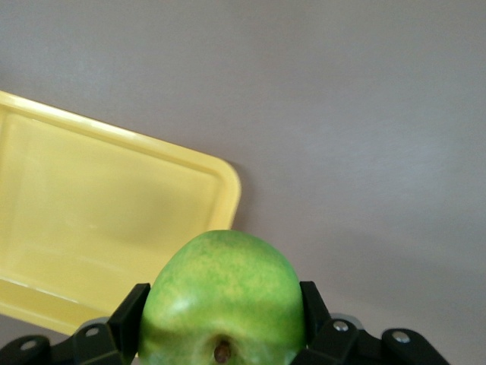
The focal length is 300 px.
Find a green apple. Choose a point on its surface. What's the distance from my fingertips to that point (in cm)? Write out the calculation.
Where the fingertips would meet: pixel (225, 290), depth: about 16.4 cm
Green apple: pixel (223, 304), depth: about 12.3 cm
Ahead = object depth - fingertip depth = 12.3 - 16.4 = -4.1 cm
Right of the fingertips: about 0.2 cm
Down from the fingertips: about -0.9 cm
Straight-line distance = sqrt(ahead^2 + right^2 + down^2) = sqrt((-4.1)^2 + 0.2^2 + (-0.9)^2) = 4.2 cm
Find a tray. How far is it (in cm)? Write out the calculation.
Location: (102, 201)
Opposite edges: (62, 332), (124, 129)
Apparent span = sqrt((124 - 62)^2 + (332 - 129)^2) = 212 px
Real span: about 26.5 cm
Depth = focal length * real span / apparent span = 300 * 26.5 / 212 = 37.5 cm
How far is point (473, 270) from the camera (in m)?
0.353
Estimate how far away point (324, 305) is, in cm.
12.6
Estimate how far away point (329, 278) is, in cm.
36.4
